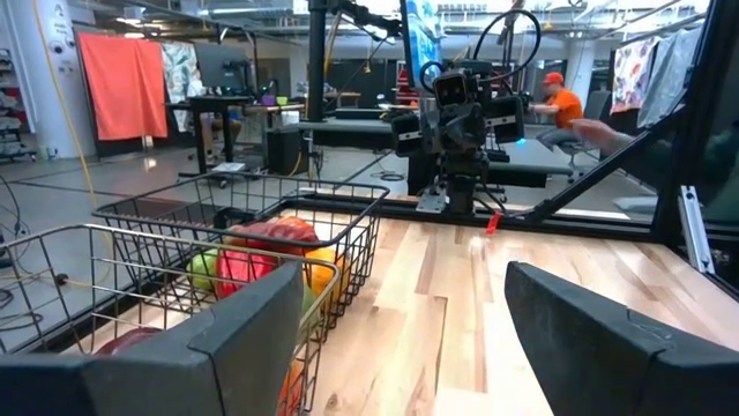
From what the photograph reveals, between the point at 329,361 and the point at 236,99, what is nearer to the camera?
the point at 329,361

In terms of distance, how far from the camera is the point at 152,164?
191.38 inches

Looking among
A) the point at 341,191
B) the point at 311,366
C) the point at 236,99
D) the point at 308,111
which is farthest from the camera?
the point at 236,99

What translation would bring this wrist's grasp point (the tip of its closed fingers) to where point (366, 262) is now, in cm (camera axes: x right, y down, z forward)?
(-1.8, 5.2, 41.0)

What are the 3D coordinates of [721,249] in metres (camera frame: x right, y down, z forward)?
(0.605, 0.065, 0.643)

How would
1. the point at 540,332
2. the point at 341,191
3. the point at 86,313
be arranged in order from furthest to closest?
the point at 341,191 → the point at 86,313 → the point at 540,332

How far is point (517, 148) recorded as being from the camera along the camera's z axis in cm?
123.2

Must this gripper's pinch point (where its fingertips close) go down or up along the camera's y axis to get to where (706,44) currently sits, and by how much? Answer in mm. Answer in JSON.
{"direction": "up", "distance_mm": 270}

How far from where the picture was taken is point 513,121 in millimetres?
508

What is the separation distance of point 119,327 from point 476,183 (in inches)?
23.13

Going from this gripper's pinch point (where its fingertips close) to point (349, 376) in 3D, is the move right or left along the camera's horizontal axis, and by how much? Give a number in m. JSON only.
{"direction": "left", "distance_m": 0.031}

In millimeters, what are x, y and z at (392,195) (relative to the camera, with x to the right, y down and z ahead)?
(45, -36, 872)

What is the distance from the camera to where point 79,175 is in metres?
4.34

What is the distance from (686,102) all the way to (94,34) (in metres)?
6.15

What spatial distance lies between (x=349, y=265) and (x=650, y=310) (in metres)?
0.37

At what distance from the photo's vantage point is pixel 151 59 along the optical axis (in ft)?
16.45

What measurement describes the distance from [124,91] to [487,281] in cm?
584.7

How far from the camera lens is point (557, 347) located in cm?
8.1

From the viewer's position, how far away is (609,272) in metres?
0.55

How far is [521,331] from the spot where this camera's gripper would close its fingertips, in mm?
33

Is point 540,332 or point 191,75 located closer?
point 540,332

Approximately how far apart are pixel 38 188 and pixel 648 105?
6630mm

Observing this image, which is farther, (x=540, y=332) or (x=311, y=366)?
(x=311, y=366)

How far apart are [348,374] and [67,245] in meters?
3.10

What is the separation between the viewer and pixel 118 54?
4.81 meters

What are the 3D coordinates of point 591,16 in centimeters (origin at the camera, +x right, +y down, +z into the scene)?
(271.1, -240.6, 457.7)

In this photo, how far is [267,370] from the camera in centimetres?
7.9
